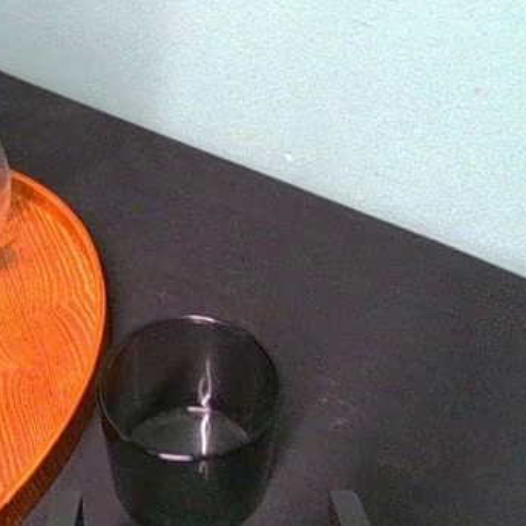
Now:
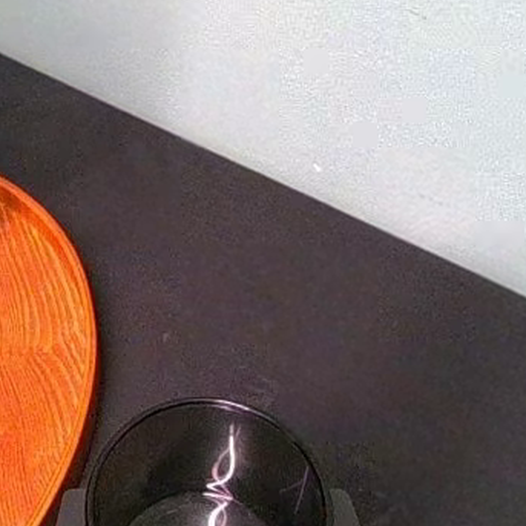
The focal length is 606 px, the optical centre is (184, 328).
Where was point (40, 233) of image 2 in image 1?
[53, 217]
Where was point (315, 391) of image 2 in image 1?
[287, 330]
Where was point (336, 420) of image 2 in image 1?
[305, 351]
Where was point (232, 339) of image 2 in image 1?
[217, 293]
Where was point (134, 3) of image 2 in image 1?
[125, 24]
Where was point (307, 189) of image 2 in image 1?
[279, 174]
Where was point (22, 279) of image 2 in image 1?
[40, 254]
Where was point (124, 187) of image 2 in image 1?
[123, 180]
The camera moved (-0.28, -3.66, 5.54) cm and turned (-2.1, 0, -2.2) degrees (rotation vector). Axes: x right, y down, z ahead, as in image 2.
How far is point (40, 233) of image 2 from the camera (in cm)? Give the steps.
Same point in image 1: (53, 217)
Lens distortion: small
With the camera's turn undone = (53, 217) rotated by (2.1, 0, 2.2) degrees = (57, 189)
Disparity in y = 189 − 233 = -44 px
Pixels from centre = 189 − 328 = -139 px
Depth = (focal length × move down − pixels from centre × move ahead) ÷ disparity = (606 × (-3.66) − (-139) × 5.54) ÷ (-44) = (-2217.96 − (-770.06)) ÷ (-44) = -1447.9 ÷ (-44) = 32.9 cm
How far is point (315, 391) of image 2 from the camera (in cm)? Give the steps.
Same point in image 1: (287, 330)
Lens distortion: small
With the camera's turn undone = (287, 330) rotated by (2.1, 0, 2.2) degrees = (287, 312)
Disparity in y = 312 − 391 = -79 px
Pixels from centre = 312 − 328 = -16 px
Depth = (focal length × move down − pixels from centre × move ahead) ÷ disparity = (606 × (-3.66) − (-16) × 5.54) ÷ (-79) = (-2217.96 − (-88.64)) ÷ (-79) = -2129.32 ÷ (-79) = 27.0 cm
